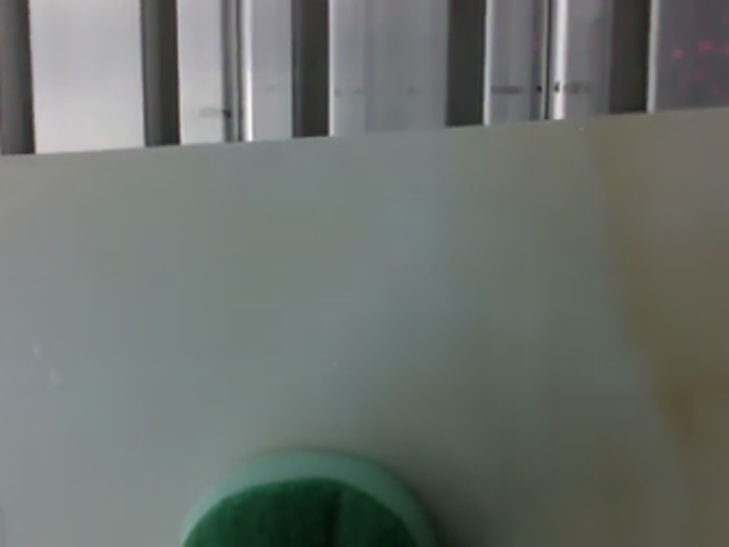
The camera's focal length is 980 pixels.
Has the point at x=50, y=350 got more than 20 centimetres of space between it and the camera? Answer yes or no. -> yes
From the viewpoint of this shot, is the point at x=435, y=333 under 20 centimetres away? Answer yes or no. -> no
how far between the point at x=686, y=196 and the point at x=474, y=1
Reply in plain English. -> It's about 7.3 centimetres.
How far is it from the point at x=435, y=333 over to the point at x=50, y=350? Reply in plain English. -> Around 10.5 centimetres.
the depth at the point at x=686, y=196? Reply in plain English. -> Estimated at 25.3 centimetres.
What is the depth value of the point at x=610, y=370? Reply in plain English. -> Close to 25.7 centimetres.
How far from the camera would you say the point at x=474, y=1 is? Reply in plain English. -> Maybe 25.3 centimetres.
